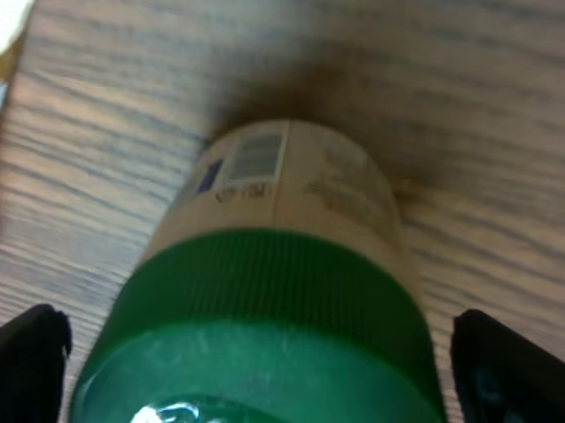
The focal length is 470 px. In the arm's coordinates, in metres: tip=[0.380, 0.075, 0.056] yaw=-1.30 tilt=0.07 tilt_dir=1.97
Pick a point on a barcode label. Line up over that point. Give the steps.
Barcode label: pixel (252, 167)
Where the gripper would land: (284, 186)
Gap right in the image ≈ -0.005 m
Gap up in the image ≈ 0.025 m
Image right, in the arm's axes = (cos(yaw), sin(yaw)) = (cos(-1.30), sin(-1.30)) = (0.267, -0.964)
Image up, in the arm's axes = (-sin(yaw), cos(yaw)) = (0.964, 0.267)
Move = gap right × image right + gap up × image up = -0.005 × (0.267, -0.964) + 0.025 × (0.964, 0.267) = (0.023, 0.011) m
Target = tip + move = (0.380, 0.075) + (0.023, 0.011) = (0.403, 0.086) m
Distance to move = √(0.023² + 0.011²) = 0.025 m
Lined up to begin with (within 0.02 m)? 0.025 ≥ 0.02, so no
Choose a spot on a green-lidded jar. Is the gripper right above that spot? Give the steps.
Green-lidded jar: pixel (265, 329)
Where the gripper would land: (284, 186)
Gap right in the image ≈ 0.001 m
Gap up in the image ≈ 0.023 m, after correcting for the viewing angle (in raw pixels, the point is below the landing spot)
Image right, in the arm's axes = (cos(yaw), sin(yaw)) = (cos(-1.30), sin(-1.30)) = (0.267, -0.964)
Image up, in the arm's axes = (-sin(yaw), cos(yaw)) = (0.964, 0.267)
Move = gap right × image right + gap up × image up = 0.001 × (0.267, -0.964) + 0.023 × (0.964, 0.267) = (0.022, 0.005) m
Target = tip + move = (0.380, 0.075) + (0.022, 0.005) = (0.402, 0.080) m
Distance to move = √(0.022² + 0.005²) = 0.023 m
Lined up (within 0.02 m)? 0.023 ≥ 0.02, so no
